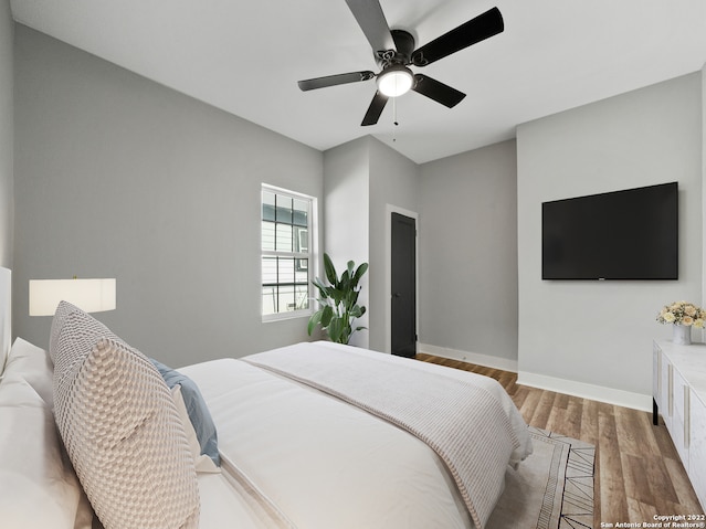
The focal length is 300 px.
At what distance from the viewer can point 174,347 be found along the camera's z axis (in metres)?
2.61

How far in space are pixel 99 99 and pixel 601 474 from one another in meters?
4.17

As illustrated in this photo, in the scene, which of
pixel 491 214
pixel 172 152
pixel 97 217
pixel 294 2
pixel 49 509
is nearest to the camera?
pixel 49 509

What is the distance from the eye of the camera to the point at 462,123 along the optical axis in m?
3.28

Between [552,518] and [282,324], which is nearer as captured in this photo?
[552,518]

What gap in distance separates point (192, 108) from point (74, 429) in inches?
118

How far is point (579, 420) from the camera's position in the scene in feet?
8.00

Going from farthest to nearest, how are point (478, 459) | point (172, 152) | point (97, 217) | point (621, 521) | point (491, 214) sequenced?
1. point (491, 214)
2. point (172, 152)
3. point (97, 217)
4. point (621, 521)
5. point (478, 459)

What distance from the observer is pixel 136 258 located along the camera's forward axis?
242 cm

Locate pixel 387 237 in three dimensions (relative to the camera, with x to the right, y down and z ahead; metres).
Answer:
(0.43, -0.34, 3.85)

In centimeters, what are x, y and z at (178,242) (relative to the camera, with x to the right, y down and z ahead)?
(-153, -19, 267)

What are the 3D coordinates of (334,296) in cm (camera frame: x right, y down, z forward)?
(-21, 36, 344)

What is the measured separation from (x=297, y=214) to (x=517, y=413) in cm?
310

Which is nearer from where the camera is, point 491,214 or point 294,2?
point 294,2

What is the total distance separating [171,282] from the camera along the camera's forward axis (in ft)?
8.58

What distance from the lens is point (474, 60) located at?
2.28 metres

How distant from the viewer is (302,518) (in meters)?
0.74

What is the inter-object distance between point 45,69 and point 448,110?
316cm

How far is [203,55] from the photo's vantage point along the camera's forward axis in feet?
7.38

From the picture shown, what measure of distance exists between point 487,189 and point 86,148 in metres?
4.03

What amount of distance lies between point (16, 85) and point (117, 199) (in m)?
0.83

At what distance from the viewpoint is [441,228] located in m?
4.31
